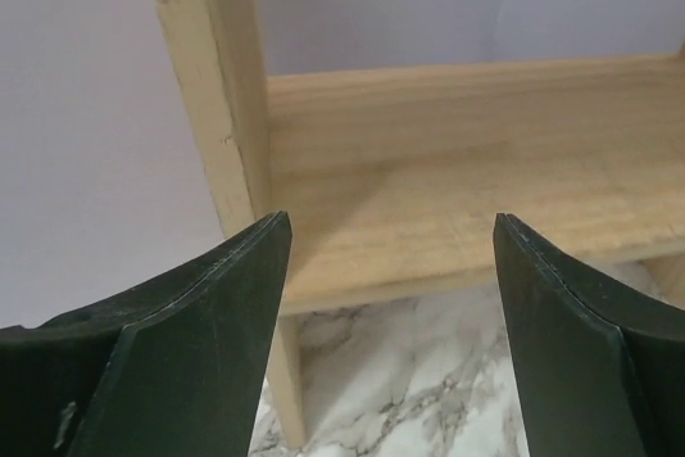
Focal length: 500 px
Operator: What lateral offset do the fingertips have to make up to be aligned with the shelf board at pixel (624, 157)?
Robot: right: 15.2 cm
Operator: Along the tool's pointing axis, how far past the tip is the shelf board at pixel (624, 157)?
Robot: ~14.3 cm
